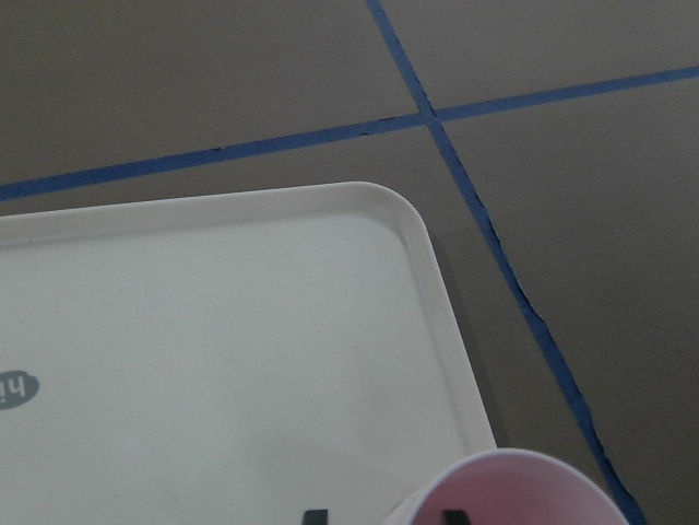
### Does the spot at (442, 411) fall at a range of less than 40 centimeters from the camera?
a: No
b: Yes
b

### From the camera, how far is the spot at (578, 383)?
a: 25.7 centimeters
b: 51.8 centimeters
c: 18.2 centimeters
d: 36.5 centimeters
a

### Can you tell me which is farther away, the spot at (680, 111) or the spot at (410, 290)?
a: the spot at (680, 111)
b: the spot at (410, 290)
a

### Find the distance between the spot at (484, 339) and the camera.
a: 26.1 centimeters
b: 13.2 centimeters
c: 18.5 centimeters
a

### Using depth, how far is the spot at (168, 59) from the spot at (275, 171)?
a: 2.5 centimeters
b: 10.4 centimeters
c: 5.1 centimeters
b

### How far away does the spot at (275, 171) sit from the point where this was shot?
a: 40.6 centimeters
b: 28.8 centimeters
b

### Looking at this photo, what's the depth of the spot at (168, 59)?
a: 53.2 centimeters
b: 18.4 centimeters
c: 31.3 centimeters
c

